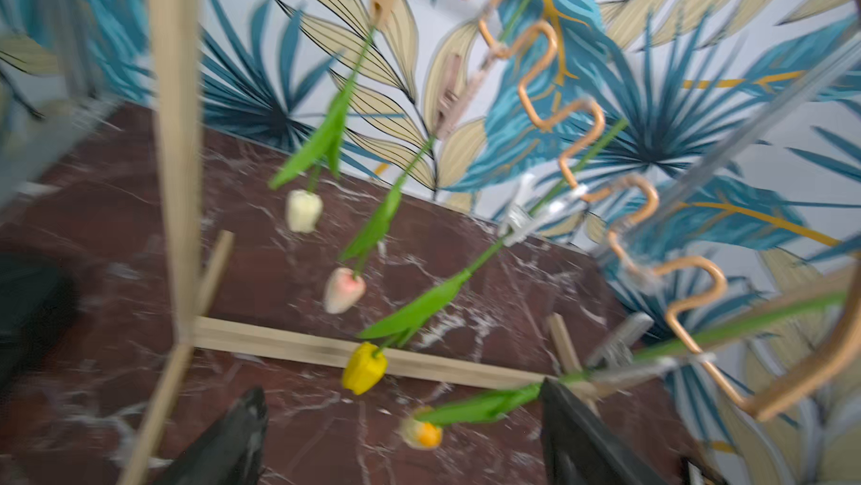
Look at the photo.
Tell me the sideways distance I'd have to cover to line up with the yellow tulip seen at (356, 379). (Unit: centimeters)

Approximately 4.8 centimeters left.

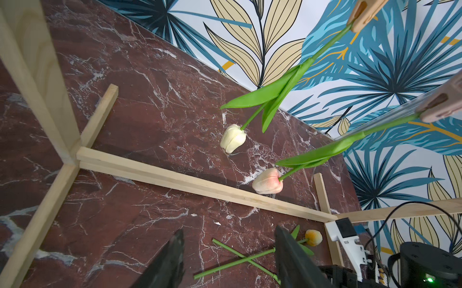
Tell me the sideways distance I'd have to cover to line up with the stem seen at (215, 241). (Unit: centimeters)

Approximately 2.7 centimeters left.

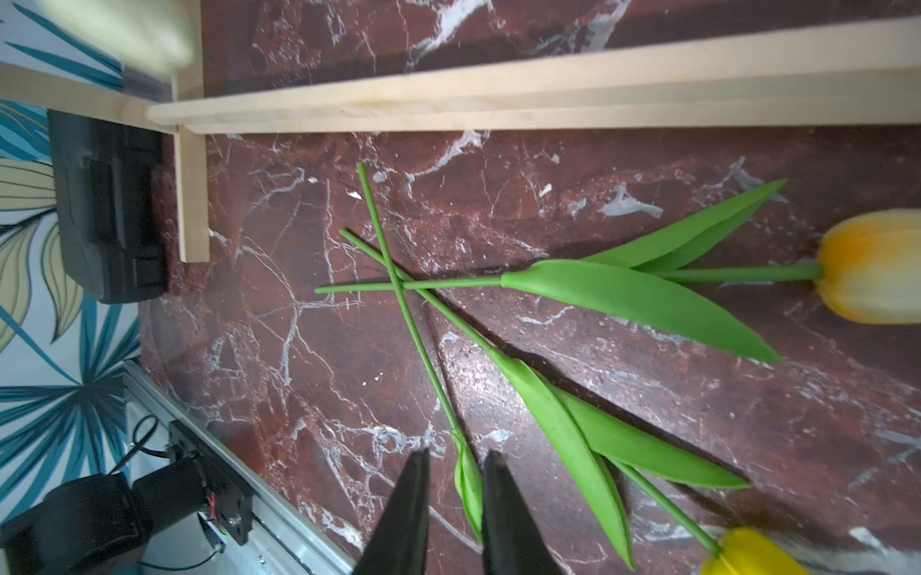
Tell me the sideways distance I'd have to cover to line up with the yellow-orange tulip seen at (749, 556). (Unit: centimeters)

Approximately 11.5 centimeters right.

